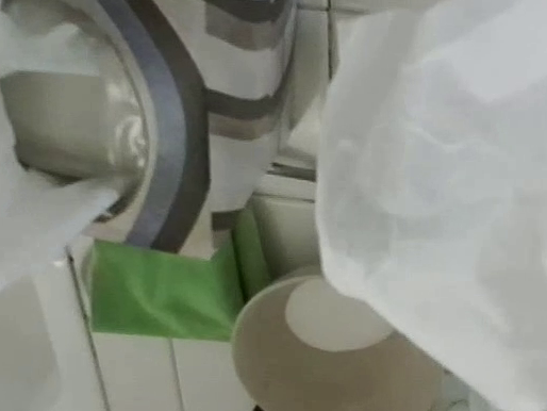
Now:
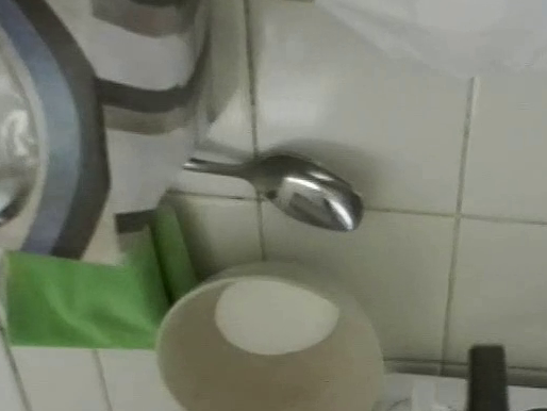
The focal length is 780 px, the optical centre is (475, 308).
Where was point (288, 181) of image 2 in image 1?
hidden
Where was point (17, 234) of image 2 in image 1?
[122, 228]
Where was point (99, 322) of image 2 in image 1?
[177, 313]
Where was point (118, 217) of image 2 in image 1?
[214, 215]
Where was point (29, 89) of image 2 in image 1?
[144, 97]
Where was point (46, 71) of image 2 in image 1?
[160, 81]
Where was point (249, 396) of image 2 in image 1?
[312, 390]
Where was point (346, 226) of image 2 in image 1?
hidden
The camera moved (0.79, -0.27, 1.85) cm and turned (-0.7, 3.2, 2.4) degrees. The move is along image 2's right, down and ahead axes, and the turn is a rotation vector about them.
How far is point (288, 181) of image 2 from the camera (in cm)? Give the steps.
Match in image 1: hidden, so can't triangulate
Estimated depth ~ 41.5 cm
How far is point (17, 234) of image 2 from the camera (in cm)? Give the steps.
Match in image 1: (122, 228)
Lens distortion: small
With the camera's turn undone = (122, 228) rotated by (0.7, -3.2, -2.4) degrees = (64, 232)
Shift in x = 64 - 17 = 47 px
Pixels from centre = 64 - 475 = -411 px
Depth = (focal length * move right - pixels from centre * move ahead) / shift = (780 * 0.79 - (-411) * 1.85) / 47 = (616.2 - (-760.35)) / 47 = 1376.55 / 47 = 29.3 cm
